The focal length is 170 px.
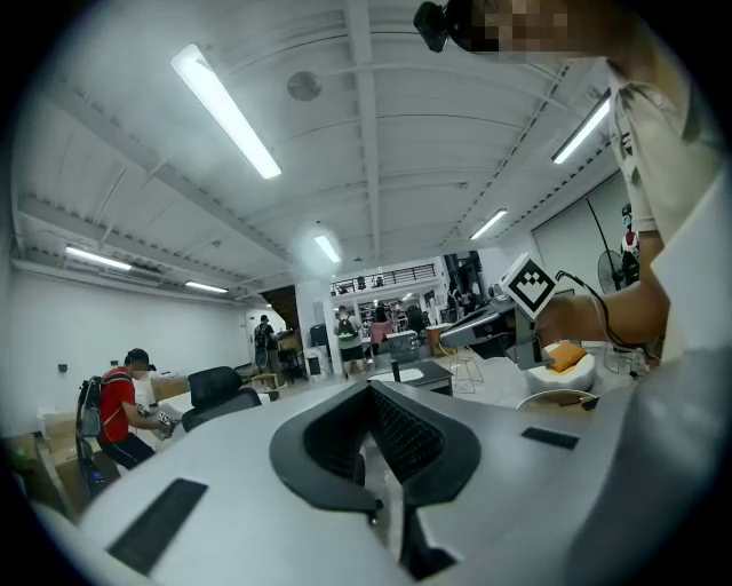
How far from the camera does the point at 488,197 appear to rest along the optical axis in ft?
8.071

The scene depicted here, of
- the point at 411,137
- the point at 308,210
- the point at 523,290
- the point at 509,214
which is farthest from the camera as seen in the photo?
the point at 509,214

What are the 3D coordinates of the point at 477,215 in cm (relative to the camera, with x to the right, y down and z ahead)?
(237.0, -169.9, 311.6)

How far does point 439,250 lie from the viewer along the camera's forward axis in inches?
178.85

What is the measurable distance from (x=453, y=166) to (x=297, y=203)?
83.73 inches

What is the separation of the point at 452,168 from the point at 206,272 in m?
4.864

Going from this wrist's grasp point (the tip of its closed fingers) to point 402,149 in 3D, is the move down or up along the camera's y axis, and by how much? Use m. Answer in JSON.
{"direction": "up", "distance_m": 1.640}

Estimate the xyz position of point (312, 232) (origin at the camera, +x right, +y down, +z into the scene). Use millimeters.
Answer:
(-951, -1133, 2949)

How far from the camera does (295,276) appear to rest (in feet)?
15.662

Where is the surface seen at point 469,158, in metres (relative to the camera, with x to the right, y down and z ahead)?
(1.306, -1.730, 1.649)

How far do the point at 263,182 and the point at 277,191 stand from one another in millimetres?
218

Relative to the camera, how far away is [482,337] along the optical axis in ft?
0.756

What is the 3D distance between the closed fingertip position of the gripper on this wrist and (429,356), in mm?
4775

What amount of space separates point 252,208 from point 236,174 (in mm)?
624

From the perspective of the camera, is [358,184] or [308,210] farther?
[308,210]

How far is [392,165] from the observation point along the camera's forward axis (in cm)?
175.2

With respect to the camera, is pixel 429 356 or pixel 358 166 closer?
pixel 358 166

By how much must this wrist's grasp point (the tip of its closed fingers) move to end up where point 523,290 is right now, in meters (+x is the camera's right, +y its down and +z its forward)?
(0.205, -0.061, 0.077)

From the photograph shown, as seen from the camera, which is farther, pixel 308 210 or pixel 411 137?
pixel 308 210

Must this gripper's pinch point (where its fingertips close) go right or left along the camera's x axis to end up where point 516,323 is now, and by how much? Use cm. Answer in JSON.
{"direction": "right", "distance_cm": 20.5}

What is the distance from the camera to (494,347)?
0.797 ft

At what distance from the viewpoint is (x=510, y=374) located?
6.816ft

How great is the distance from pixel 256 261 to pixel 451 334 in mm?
4245

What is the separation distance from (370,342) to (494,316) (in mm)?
4326

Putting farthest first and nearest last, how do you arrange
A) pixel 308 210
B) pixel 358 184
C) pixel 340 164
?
pixel 308 210
pixel 358 184
pixel 340 164

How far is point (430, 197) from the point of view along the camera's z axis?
8.057 feet

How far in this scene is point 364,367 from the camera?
12.845ft
